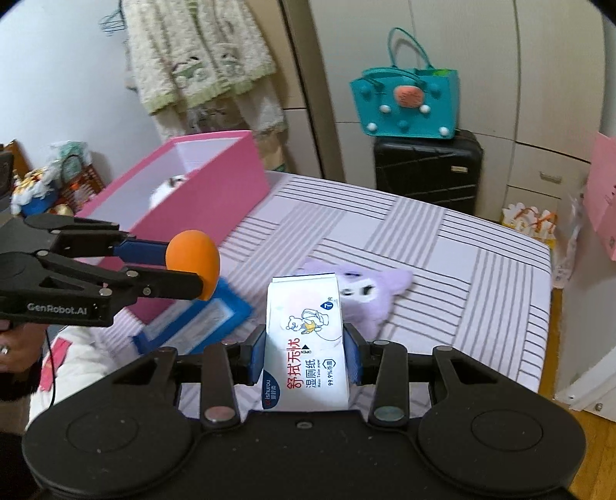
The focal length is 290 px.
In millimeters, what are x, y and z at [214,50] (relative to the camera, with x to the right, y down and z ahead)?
(-329, -789, 793)

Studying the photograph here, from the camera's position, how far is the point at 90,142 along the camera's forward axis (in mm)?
1019

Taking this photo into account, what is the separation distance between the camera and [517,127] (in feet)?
2.200

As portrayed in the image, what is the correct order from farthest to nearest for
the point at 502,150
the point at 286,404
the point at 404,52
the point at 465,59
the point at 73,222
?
1. the point at 502,150
2. the point at 404,52
3. the point at 465,59
4. the point at 73,222
5. the point at 286,404

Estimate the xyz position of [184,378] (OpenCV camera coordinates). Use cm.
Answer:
(-4.4, 4.2, 9.4)

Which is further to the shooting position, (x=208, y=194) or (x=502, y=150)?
(x=502, y=150)

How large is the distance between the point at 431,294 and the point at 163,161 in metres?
0.476

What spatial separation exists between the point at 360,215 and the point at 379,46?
2.500 feet

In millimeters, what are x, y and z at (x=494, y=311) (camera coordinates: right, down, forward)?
(179, 43, 225)

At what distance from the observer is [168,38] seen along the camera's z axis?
0.655 metres

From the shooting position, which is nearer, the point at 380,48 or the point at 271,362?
the point at 271,362

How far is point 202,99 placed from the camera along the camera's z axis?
840mm

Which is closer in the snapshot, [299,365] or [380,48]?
[299,365]

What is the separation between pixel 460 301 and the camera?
24.2 centimetres

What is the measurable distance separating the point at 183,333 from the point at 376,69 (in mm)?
674

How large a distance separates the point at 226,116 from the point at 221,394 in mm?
1494

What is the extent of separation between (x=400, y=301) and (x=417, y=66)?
0.850 meters

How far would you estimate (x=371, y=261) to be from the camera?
300 millimetres

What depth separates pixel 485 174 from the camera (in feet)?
2.835

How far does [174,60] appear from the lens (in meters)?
0.711

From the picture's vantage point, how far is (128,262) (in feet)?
0.599

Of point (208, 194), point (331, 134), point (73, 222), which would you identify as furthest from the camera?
point (331, 134)

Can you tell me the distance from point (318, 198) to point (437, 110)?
53.8 cm
